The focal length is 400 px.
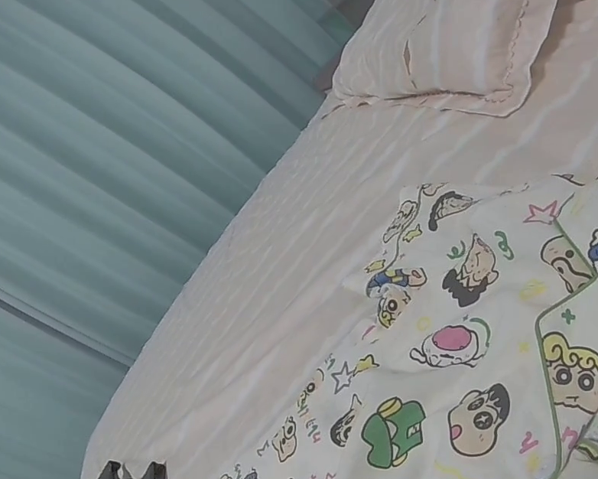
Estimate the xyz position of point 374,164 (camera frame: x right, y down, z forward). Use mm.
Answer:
(106, -112, 585)

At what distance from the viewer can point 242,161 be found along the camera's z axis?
1576 millimetres

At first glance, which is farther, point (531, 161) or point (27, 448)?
point (27, 448)

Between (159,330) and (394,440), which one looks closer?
(394,440)

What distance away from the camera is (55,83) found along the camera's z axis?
4.461 ft

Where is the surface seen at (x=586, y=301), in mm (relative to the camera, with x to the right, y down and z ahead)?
(153, 25, 178)

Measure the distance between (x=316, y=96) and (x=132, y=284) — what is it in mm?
1045

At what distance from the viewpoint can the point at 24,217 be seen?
146.2cm

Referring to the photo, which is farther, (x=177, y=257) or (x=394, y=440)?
(x=177, y=257)

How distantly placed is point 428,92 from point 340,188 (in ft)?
0.641

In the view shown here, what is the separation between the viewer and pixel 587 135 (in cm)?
28.5

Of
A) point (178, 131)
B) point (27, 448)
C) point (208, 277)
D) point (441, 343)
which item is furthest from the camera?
point (27, 448)

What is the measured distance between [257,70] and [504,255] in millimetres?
1453

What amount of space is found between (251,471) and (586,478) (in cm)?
31.0

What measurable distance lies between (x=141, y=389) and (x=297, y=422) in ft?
2.821

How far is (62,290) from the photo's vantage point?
156.3cm

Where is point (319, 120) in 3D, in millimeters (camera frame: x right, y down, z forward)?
(50, -326, 1113)

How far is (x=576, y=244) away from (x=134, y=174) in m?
1.548

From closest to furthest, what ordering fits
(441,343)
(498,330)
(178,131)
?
(498,330), (441,343), (178,131)

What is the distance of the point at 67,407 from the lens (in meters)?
1.743

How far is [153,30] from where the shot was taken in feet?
4.556

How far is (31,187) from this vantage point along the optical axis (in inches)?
56.72

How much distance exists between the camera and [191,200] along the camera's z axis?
1.578 metres
